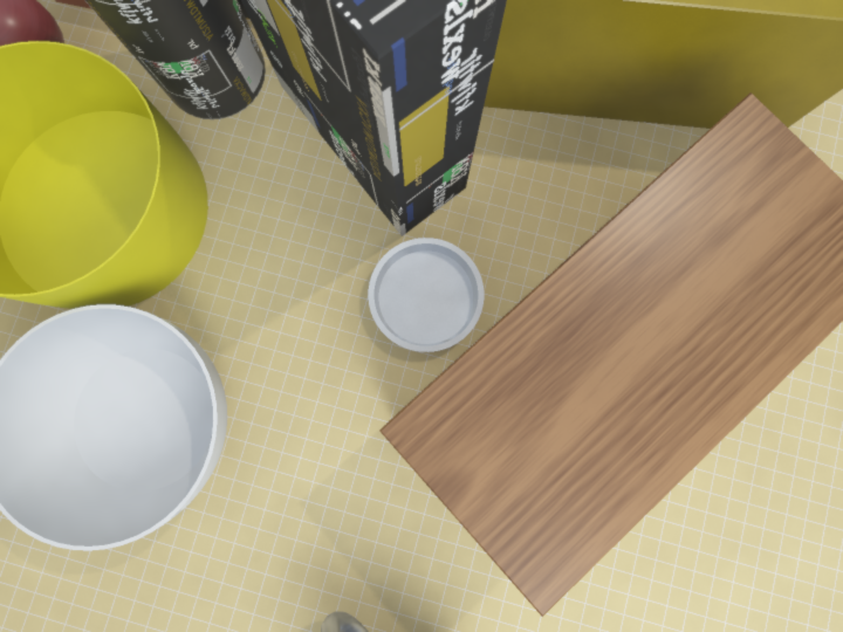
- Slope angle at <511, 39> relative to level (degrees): 90
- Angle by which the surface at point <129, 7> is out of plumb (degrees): 0
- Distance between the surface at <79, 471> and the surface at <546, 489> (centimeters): 26.9
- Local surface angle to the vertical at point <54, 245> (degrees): 90
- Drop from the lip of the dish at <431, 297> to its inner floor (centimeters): 1.0
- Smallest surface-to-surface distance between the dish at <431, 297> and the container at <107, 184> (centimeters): 11.0
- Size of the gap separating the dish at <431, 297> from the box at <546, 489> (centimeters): 0.6
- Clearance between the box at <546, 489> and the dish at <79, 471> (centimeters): 8.6
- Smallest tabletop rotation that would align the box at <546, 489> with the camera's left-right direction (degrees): 42
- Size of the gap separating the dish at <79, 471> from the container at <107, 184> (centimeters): 0.6
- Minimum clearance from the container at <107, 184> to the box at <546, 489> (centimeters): 15.6
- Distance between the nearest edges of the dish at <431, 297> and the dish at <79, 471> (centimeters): 9.2
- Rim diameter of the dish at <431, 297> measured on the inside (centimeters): 6.2
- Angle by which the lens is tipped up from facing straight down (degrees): 8
